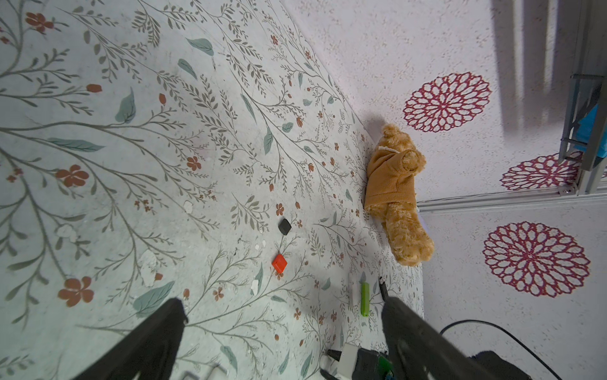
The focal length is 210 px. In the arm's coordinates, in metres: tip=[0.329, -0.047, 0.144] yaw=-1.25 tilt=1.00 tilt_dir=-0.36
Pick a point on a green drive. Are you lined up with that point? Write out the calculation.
Green drive: at (364, 298)
Where the gripper would land, going straight down: (179, 277)
Gap right in the picture ≈ 0.357 m
Gap up in the picture ≈ -0.071 m
Picture right, in the arm's axes = (cos(yaw), sin(yaw)) = (cos(-1.25), sin(-1.25)) = (0.315, -0.949)
Picture up, in the arm's axes = (-sin(yaw), cos(yaw)) = (0.949, 0.315)
Move = gap right × picture right + gap up × picture up = 0.357 × (0.315, -0.949) + (-0.071) × (0.949, 0.315) = (0.045, -0.361) m
Target = tip + move = (0.329, -0.047) + (0.045, -0.361) = (0.374, -0.408) m
Distance to move = √(0.045² + (-0.361)²) = 0.364 m
Lined up (within 0.02 m)? 0.364 ≥ 0.02, so no
